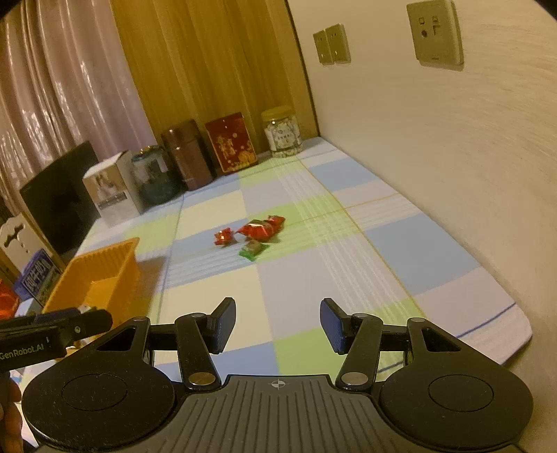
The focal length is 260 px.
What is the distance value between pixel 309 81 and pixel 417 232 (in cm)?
60.5

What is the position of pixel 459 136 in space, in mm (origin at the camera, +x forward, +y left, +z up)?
(254, -233, 133)

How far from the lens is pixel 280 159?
0.734 m

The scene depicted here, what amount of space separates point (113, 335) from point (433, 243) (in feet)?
1.292

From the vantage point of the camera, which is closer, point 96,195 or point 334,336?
point 334,336

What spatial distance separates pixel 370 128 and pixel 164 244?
510 millimetres

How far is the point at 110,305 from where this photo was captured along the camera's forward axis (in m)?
0.332

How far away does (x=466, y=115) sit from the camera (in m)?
0.224

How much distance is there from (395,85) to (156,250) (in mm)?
568

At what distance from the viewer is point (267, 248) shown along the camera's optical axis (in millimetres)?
435

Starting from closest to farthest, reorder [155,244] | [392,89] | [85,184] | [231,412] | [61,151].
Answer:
1. [231,412]
2. [392,89]
3. [155,244]
4. [85,184]
5. [61,151]

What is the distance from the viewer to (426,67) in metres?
0.249

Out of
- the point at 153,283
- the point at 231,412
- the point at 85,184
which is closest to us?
the point at 231,412

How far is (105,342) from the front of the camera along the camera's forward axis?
0.066 meters

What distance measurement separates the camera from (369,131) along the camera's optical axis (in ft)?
1.620

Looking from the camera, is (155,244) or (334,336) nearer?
(334,336)

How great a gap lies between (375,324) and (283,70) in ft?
2.640

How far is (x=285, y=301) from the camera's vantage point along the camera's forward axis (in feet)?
1.105

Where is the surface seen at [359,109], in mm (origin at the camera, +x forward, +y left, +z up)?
(495, -179, 285)

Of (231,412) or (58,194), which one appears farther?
(58,194)

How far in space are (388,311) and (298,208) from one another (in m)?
0.283

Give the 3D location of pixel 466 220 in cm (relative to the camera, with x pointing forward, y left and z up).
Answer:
(29.7, -26.7, 2.9)

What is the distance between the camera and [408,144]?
37.8cm
